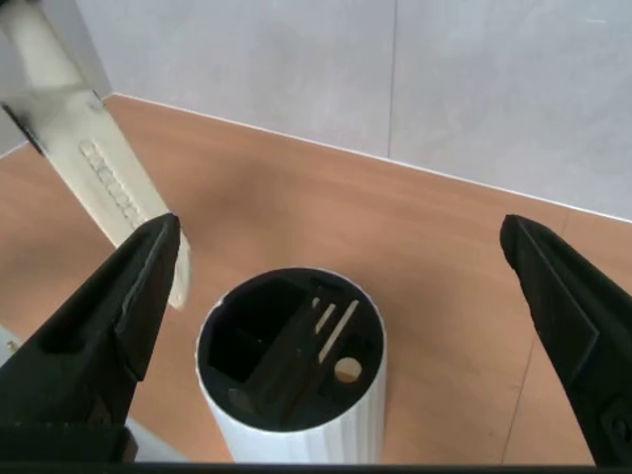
Measured from the camera, the surface at (630,233) is 661 mm away.
Comparing the surface at (607,86) with the surface at (528,423), the object at greater depth is the surface at (607,86).
The Euclidean distance from the surface at (574,78) to the surface at (528,423) measures 445 mm.
The camera sees the surface at (574,78) at a depth of 571 mm.
Out of the surface at (169,111) and the surface at (241,445), the one further from the camera is the surface at (169,111).
distance from the surface at (630,233) to the surface at (241,445) is roughly 665 mm
Measured point to point, the surface at (607,86) and the surface at (186,312) are 648 mm apart.
